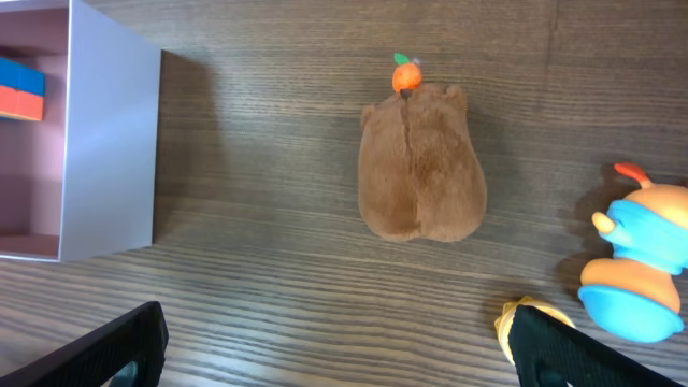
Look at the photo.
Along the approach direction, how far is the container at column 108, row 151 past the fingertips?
19.0 cm more.
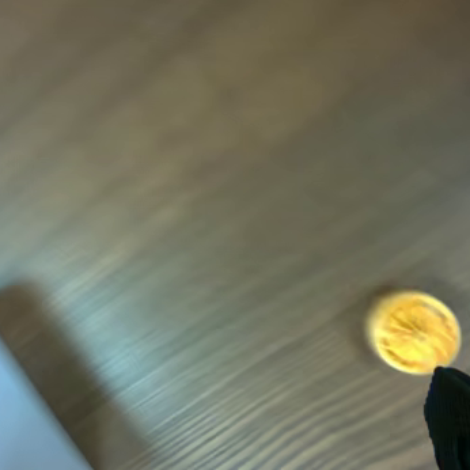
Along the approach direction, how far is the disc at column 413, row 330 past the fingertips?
15.4 cm more.
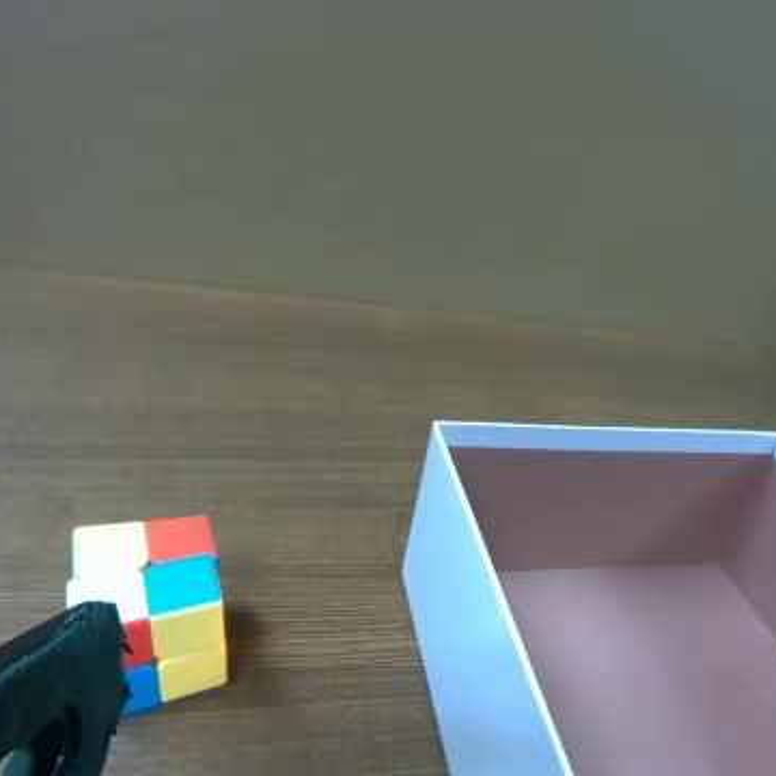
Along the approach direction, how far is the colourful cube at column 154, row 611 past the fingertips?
10.9 cm more.
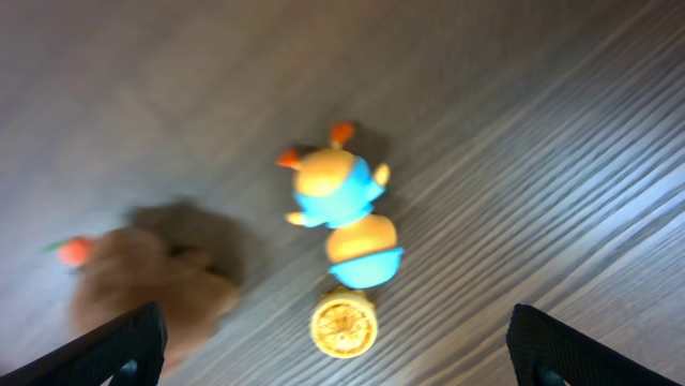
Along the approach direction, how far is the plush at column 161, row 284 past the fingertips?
11.4 cm more.
